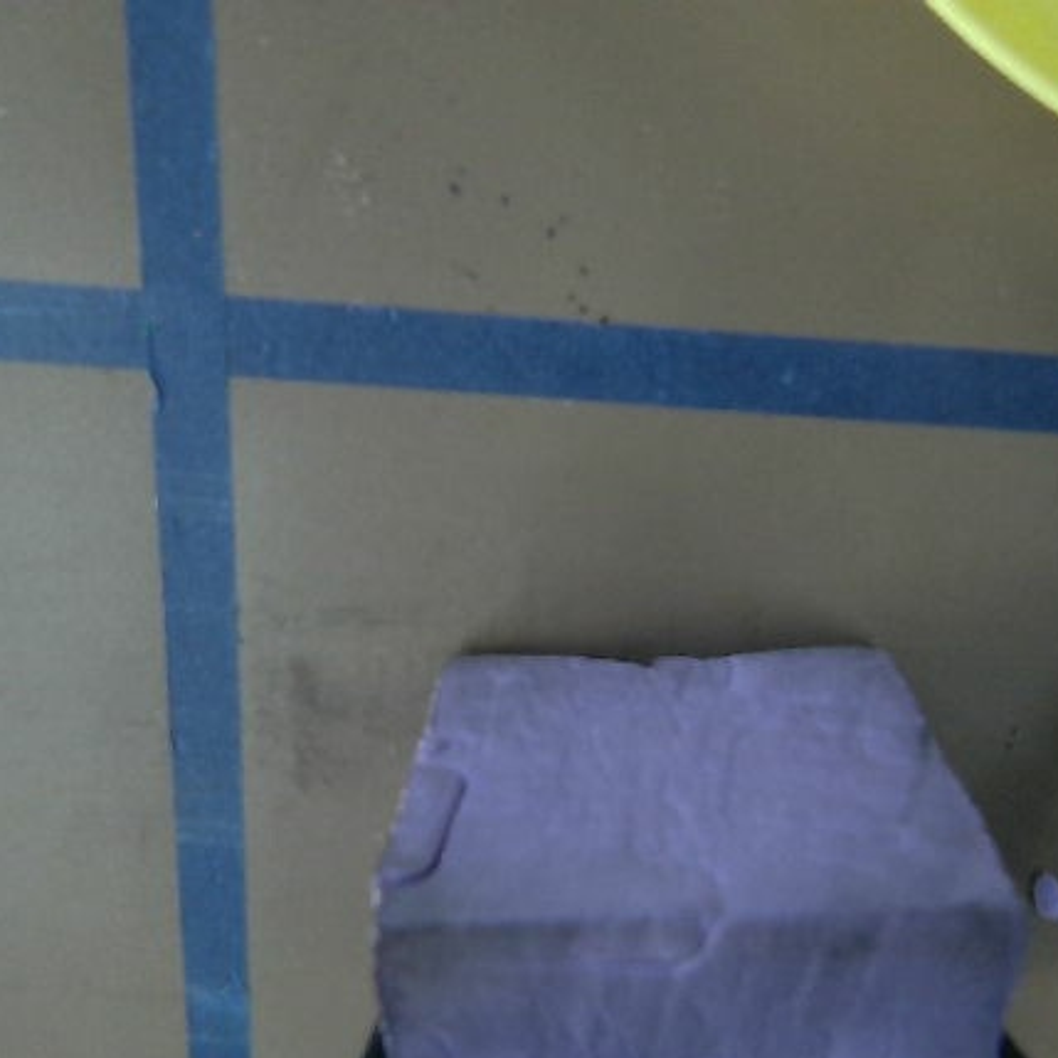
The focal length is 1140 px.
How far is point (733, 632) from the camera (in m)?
0.16
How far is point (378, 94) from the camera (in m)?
0.13
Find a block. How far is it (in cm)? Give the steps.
Pixel: (699, 926)
Endpoints: (373, 914), (1022, 914)
Size in pixels = 1022 - 373 = 649 px
True size ≈ 6.3 cm
Distance = focal length * true size / size in pixels = 1140 * 6.3 / 649 = 11.1 cm
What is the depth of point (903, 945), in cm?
11.0
